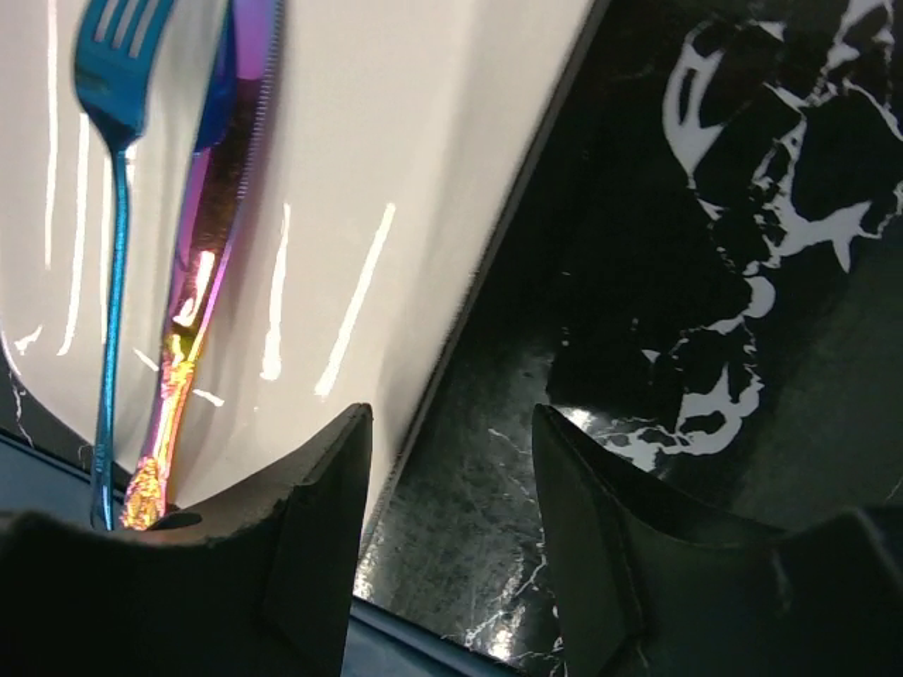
how far forward along the approach axis is the fork located at 120,31 relative to the finger tips
A) 125 mm
B) 63 mm
B
sideways offset the fork located at 120,31 vs gripper
A) 80 mm to the left
B) 80 mm to the right
A
